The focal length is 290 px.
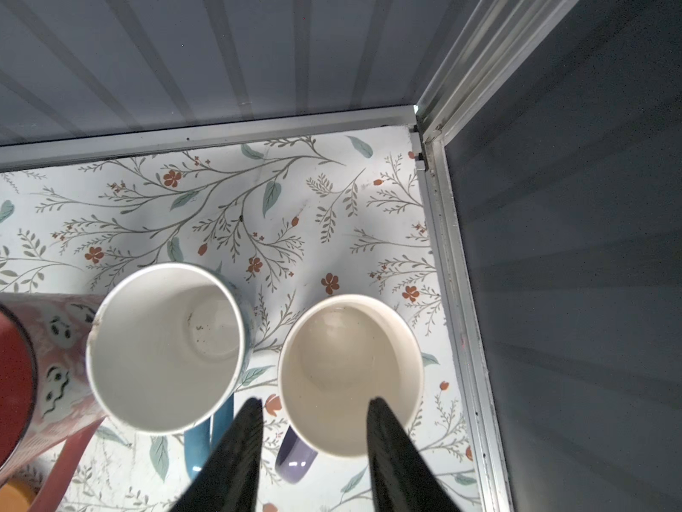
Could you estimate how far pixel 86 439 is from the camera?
0.614ft

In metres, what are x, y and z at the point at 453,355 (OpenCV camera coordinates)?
(0.099, 0.083, 0.268)

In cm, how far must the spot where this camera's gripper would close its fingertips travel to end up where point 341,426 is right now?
10.9

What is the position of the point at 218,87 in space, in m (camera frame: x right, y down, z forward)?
(-0.109, -0.140, 0.241)

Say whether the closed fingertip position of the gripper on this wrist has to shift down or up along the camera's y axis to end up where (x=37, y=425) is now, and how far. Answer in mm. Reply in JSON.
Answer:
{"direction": "down", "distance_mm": 25}

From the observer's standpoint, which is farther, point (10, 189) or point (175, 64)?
point (10, 189)

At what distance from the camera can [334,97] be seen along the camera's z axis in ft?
0.928

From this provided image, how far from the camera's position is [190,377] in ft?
0.647

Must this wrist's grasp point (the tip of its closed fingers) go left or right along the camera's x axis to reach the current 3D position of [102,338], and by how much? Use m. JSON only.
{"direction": "left", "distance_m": 0.115}

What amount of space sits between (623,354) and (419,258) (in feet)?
0.456

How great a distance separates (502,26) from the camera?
0.210m

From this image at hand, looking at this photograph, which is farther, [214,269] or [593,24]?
[214,269]

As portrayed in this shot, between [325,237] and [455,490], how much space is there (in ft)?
0.746

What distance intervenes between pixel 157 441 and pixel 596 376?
1.057ft

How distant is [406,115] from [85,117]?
314 millimetres

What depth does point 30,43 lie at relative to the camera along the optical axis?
17.0 centimetres

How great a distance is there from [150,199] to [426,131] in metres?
0.286

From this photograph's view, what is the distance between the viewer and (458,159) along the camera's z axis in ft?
1.042

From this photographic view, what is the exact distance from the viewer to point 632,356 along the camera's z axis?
17.7 centimetres

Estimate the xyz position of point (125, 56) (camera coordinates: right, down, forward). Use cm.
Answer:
(-15.8, -13.7, 19.3)

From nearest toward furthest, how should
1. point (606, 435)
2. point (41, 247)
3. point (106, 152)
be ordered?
point (606, 435) < point (41, 247) < point (106, 152)

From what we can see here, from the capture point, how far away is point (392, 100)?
30.7 cm

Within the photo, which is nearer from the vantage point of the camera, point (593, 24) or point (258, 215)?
point (593, 24)

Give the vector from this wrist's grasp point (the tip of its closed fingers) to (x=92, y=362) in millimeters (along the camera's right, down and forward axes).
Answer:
(-116, 2, 40)

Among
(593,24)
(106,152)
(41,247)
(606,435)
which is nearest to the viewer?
(593,24)

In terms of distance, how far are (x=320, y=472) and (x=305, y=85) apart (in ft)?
1.037

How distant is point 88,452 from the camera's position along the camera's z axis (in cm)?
21.9
